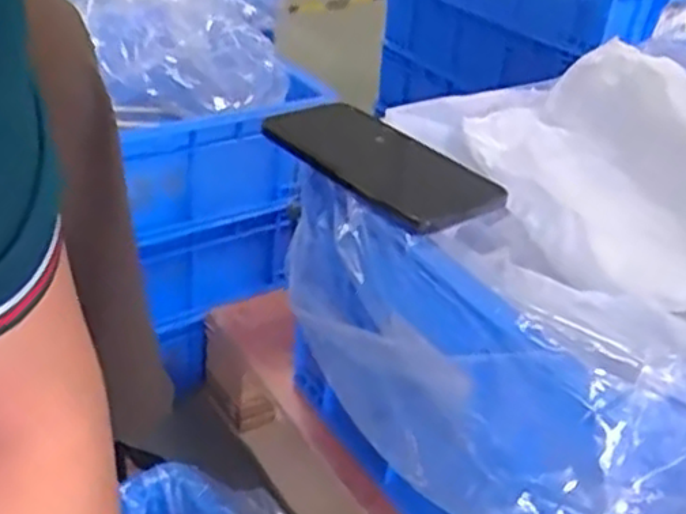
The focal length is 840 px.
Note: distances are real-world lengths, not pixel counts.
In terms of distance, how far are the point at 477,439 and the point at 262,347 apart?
1.289 feet

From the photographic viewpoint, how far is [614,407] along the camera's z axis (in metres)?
0.360

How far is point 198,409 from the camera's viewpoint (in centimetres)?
87.9

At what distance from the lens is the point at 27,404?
310mm

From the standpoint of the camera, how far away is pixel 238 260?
2.811 feet

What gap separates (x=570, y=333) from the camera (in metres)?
0.387

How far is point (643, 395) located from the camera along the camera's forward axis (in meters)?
0.354

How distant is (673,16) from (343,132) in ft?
2.164

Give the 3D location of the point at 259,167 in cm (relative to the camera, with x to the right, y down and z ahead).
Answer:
(-8.0, -8.6, 80.5)

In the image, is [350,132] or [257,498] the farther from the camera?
[257,498]

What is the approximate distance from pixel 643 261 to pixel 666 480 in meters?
0.213

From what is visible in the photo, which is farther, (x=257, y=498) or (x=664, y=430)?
(x=257, y=498)

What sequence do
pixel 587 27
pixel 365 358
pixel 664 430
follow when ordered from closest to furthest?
pixel 664 430 < pixel 365 358 < pixel 587 27

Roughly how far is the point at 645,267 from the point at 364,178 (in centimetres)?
19.0

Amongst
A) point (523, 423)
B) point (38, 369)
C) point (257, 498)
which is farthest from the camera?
point (257, 498)

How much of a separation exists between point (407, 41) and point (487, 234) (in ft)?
2.471

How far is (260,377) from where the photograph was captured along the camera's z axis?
78.0 centimetres

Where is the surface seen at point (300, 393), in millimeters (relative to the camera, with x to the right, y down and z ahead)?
(-38, 122, 746)

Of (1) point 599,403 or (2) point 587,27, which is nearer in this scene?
(1) point 599,403

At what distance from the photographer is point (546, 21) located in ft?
3.382

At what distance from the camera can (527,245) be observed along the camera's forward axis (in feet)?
1.807

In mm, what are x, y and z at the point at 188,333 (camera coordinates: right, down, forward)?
(-159, 79, 865)

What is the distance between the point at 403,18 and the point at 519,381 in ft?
3.124
